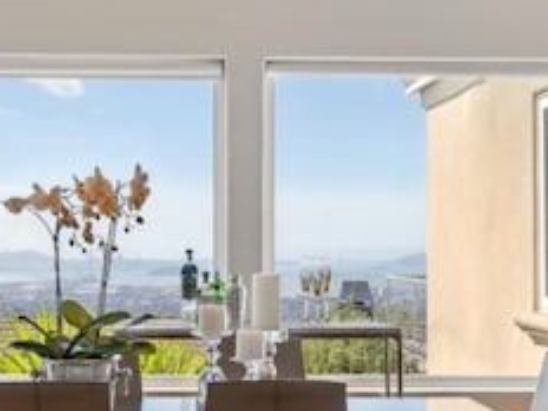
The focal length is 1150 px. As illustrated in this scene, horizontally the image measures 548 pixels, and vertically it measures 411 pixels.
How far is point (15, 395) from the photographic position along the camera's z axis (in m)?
2.43

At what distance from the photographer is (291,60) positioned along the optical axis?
16.7 ft

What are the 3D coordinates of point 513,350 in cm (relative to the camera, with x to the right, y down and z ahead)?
(108, 66, 531)

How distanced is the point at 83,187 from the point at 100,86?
2274 millimetres

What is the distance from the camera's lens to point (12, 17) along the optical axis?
16.2ft

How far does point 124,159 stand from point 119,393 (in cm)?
201

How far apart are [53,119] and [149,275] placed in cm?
82

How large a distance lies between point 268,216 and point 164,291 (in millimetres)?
579

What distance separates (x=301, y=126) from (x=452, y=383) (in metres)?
1.34

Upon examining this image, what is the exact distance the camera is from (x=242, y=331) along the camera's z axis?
324cm

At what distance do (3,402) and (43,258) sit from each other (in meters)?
2.72

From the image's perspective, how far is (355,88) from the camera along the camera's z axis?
5.22 meters

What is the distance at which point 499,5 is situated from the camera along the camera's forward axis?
514 cm

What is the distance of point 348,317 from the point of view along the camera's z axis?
517 cm

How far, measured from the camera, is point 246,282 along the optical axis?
505 cm

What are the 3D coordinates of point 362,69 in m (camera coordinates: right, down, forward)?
(0.39, -0.60, 5.16)

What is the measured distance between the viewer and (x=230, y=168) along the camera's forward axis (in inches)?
199

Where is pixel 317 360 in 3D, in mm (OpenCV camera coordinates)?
(195, 700, 5223)
